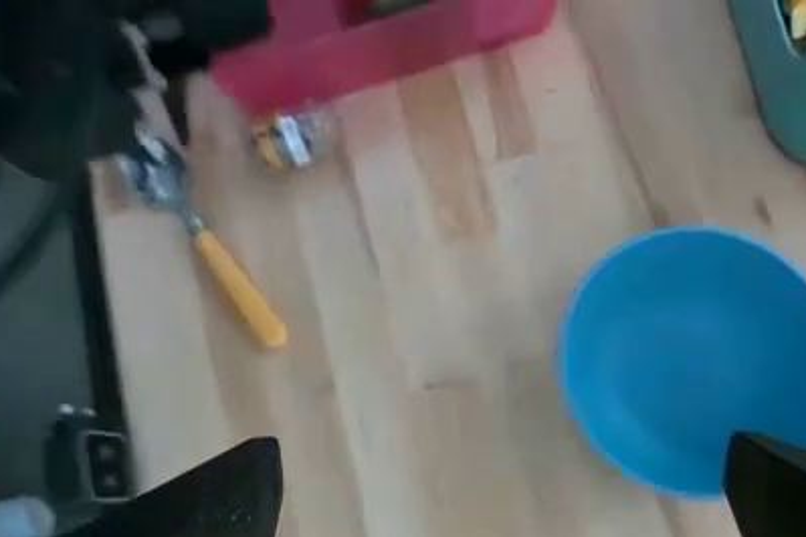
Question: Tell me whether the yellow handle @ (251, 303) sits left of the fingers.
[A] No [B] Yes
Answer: [B]

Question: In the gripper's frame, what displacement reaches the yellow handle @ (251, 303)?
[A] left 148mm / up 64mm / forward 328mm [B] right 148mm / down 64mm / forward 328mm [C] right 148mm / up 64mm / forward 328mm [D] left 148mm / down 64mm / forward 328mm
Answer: [D]

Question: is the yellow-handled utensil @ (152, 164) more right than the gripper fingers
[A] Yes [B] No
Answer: [B]

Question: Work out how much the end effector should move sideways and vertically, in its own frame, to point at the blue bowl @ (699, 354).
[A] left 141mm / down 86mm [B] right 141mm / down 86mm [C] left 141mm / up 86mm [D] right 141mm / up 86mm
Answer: [B]

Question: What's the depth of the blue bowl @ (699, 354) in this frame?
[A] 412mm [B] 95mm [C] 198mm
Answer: [A]

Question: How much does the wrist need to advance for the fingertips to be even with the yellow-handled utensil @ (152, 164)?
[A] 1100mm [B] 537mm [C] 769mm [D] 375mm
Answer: [D]

